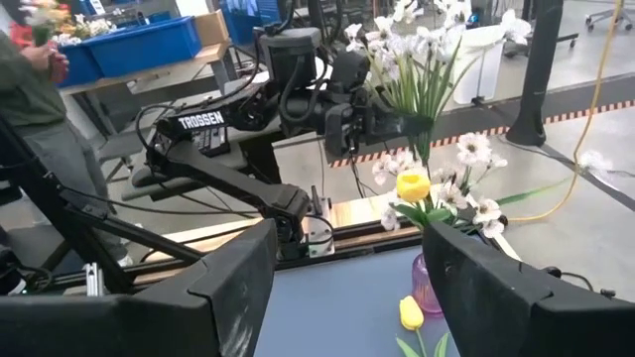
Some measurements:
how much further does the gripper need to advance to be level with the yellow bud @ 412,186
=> 206 millimeters.
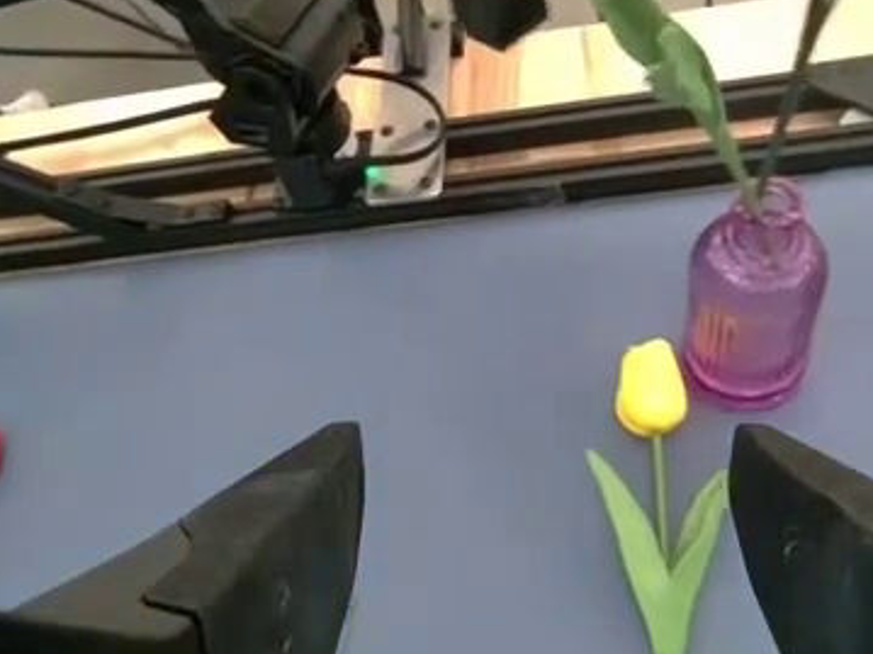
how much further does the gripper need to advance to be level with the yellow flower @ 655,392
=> 257 millimeters.
